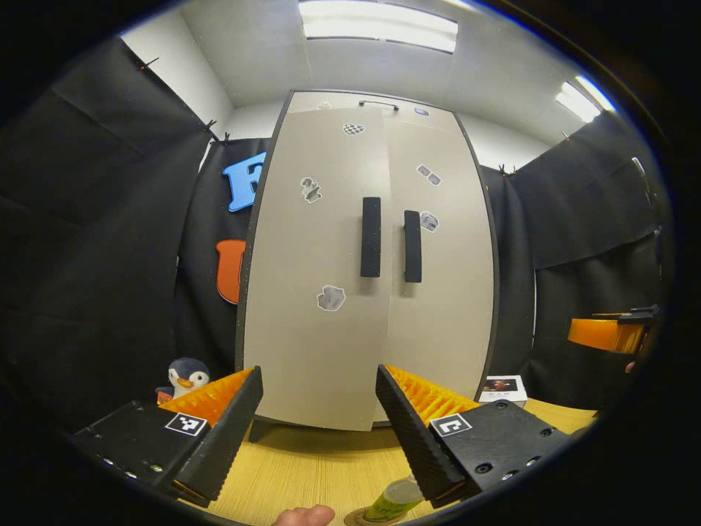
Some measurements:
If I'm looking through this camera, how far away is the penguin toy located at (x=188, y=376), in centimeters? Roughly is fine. Somewhere near 40 centimeters.
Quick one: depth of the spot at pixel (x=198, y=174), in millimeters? Depth: 947 millimeters.
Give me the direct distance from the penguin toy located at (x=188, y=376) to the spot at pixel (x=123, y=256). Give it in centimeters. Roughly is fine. Roughly 52 centimeters.
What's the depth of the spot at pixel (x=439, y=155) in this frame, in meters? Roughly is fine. About 0.50 meters from the camera.
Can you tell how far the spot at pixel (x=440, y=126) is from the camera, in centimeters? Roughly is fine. Estimated at 52 centimeters.
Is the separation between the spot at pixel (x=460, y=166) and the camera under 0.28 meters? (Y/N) N.
